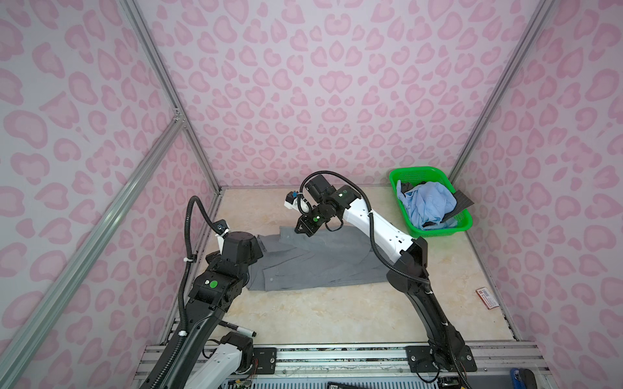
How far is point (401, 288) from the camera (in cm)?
60.9
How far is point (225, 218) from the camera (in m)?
1.116
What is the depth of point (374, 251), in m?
0.536
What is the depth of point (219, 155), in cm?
111.7
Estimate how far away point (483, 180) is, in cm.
101.8
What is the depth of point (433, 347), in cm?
67.9
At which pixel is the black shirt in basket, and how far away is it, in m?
(462, 202), 1.009 m
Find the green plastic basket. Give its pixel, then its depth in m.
(412, 173), 1.184 m
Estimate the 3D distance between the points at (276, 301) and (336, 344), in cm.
24.9
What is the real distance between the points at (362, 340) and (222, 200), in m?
0.877
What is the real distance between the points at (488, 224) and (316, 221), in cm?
74.5
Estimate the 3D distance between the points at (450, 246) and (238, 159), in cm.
100.4
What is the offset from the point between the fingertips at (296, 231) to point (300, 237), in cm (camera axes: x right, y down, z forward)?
1.3, 2.4, 2.1
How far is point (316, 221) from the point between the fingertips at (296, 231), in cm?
12.6
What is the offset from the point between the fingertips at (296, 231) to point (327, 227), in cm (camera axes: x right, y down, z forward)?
10.8, -2.0, -7.5
